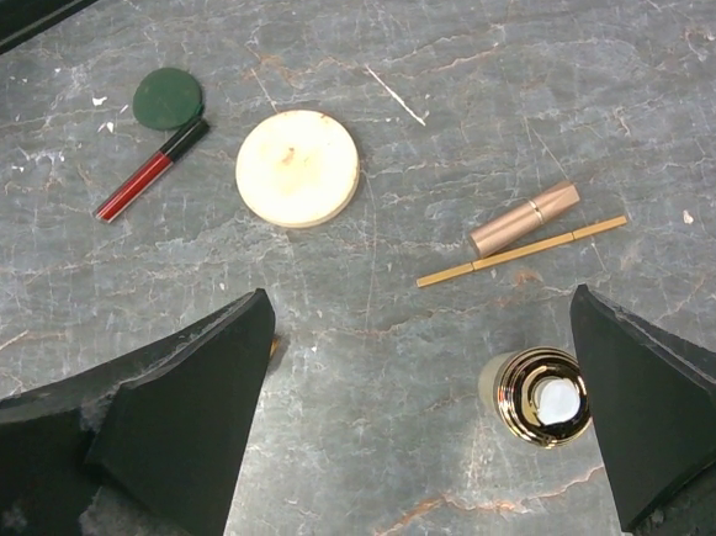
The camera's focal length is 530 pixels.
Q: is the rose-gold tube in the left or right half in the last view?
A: Right.
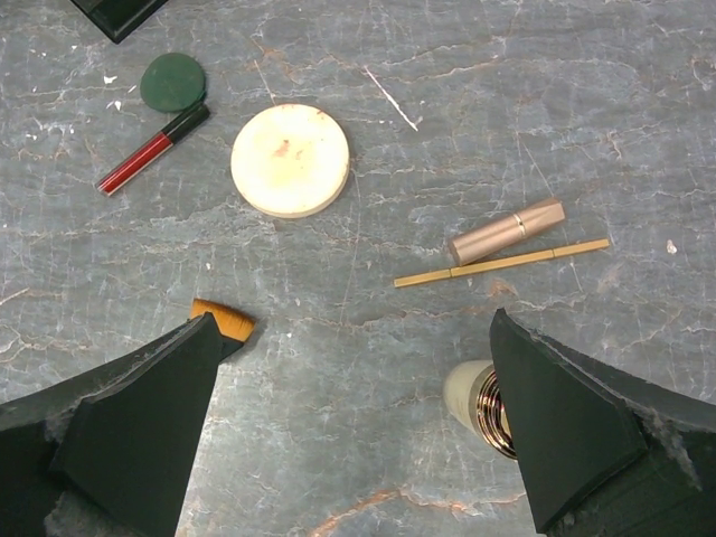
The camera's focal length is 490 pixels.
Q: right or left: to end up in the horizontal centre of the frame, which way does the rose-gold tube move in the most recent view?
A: Left.
